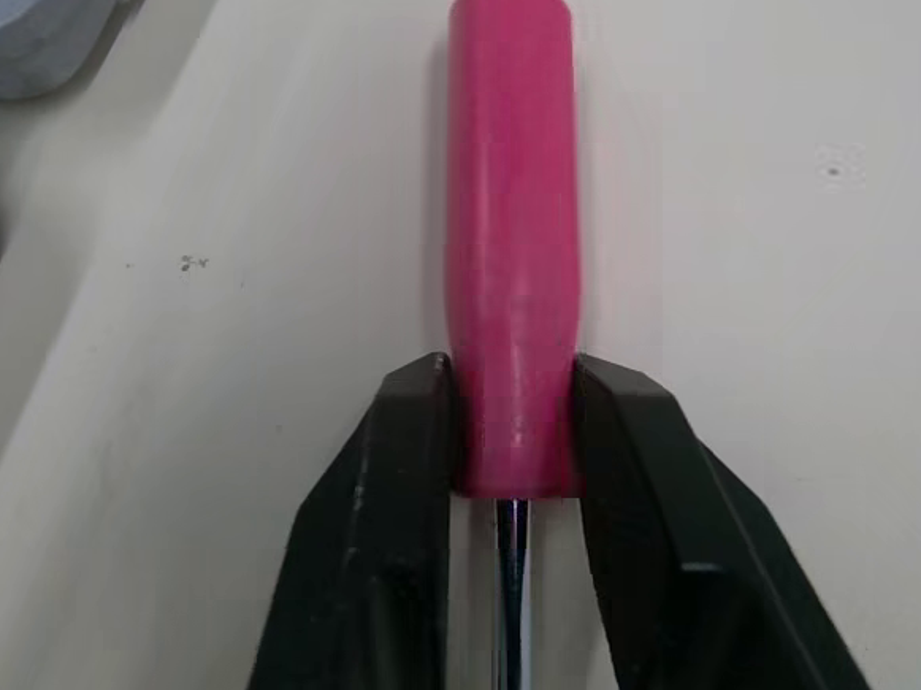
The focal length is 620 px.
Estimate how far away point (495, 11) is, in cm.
10.3
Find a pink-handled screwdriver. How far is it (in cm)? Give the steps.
Pixel: (508, 178)
Edge pixels: (450, 336), (574, 336)
Size in the image = 574 - 450 = 124 px
Actual size: about 1.9 cm
Distance from the camera = focal length * actual size / size in the image = 620 * 1.9 / 124 = 9.5 cm
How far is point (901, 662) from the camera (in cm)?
9.3
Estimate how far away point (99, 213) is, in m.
0.103
